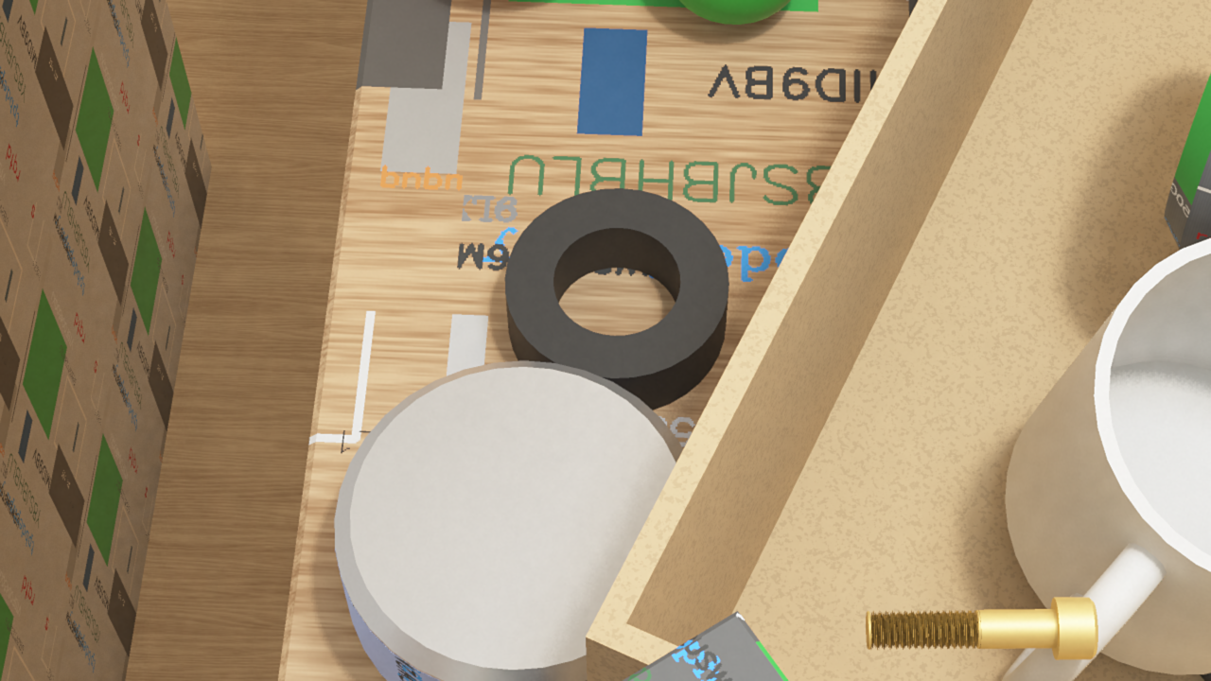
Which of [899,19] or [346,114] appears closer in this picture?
[899,19]

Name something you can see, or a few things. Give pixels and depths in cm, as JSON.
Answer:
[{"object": "bolt", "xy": [993, 629], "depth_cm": 44.8}]

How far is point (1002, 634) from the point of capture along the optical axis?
0.448 meters

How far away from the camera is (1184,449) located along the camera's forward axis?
0.539 metres

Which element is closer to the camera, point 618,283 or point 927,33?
point 927,33

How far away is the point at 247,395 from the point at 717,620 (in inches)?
42.69

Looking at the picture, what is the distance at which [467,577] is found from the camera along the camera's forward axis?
50.8 cm

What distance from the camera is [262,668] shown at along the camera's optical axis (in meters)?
1.465

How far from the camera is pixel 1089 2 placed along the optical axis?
2.072 feet

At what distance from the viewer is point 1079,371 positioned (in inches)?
19.00

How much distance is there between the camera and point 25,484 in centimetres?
121.6

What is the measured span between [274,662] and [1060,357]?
0.974 m

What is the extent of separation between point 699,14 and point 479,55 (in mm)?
62

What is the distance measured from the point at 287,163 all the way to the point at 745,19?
3.575ft

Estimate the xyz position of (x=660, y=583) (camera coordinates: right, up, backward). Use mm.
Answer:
(10, -46, -428)

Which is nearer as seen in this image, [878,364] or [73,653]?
[878,364]

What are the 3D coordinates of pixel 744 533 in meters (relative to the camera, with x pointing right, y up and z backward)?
(0.031, -0.043, -0.506)

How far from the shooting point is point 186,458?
1.543 metres
